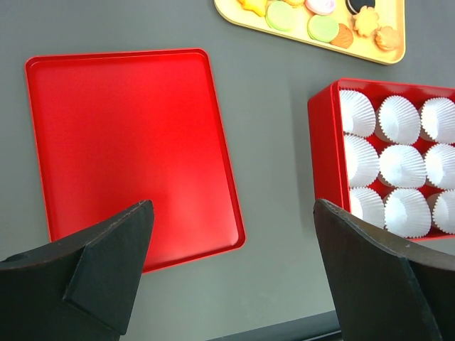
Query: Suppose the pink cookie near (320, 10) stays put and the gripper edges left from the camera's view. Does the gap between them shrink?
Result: no
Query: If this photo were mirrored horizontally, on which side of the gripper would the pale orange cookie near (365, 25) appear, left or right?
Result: left
